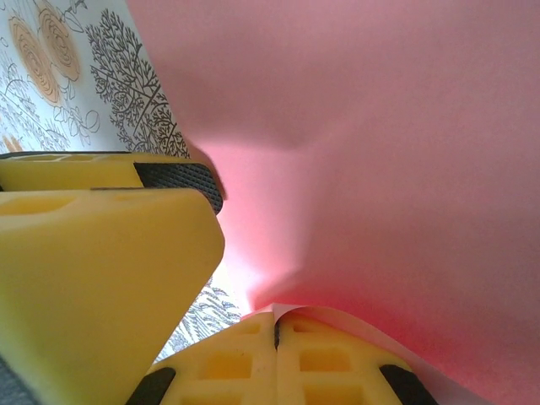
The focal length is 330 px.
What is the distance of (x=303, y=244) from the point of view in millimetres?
86

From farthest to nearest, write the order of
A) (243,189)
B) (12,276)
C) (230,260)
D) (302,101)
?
(230,260)
(243,189)
(302,101)
(12,276)

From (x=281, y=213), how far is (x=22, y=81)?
7.46 inches

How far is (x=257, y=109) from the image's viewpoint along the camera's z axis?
0.243 feet

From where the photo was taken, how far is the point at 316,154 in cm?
6.9

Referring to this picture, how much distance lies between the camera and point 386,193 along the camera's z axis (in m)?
0.062

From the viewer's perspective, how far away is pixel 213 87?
0.265 feet

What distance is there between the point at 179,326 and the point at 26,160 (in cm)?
15.7

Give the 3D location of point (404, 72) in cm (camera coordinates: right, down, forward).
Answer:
(2.0, -2.0, 5.0)

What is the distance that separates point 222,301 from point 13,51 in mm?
168

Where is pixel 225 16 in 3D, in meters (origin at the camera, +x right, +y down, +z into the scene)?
(-0.010, -0.038, 0.067)

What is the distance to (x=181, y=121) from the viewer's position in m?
0.097

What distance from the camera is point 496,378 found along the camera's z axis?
0.066 metres

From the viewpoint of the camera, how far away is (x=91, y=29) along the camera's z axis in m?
0.106

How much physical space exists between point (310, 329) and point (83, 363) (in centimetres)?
4.9

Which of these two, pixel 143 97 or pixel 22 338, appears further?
pixel 143 97

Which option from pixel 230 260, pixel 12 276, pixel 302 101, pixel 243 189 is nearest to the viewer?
pixel 12 276

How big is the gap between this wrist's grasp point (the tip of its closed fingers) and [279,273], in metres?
0.016

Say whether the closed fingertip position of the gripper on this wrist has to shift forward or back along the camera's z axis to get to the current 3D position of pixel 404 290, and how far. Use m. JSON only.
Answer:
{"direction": "back", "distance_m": 0.022}

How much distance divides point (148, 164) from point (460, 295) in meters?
0.083

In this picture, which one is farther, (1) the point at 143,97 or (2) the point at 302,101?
(1) the point at 143,97

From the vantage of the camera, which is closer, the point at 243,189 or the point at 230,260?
the point at 243,189

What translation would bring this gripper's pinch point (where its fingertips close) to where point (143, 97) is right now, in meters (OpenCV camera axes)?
(-0.043, -0.069, 0.012)

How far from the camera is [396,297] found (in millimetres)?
73

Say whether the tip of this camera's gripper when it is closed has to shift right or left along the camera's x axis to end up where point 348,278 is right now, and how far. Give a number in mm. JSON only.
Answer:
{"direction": "right", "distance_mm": 18}

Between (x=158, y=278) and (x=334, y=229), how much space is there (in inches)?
1.57

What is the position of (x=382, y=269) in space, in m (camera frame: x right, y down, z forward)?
(0.024, 0.015, 0.072)
